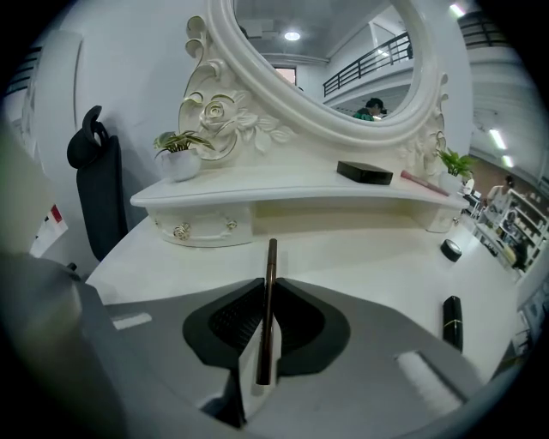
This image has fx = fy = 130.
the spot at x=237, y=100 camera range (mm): 169
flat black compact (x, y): x=364, y=172
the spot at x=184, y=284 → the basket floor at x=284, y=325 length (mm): not in this picture
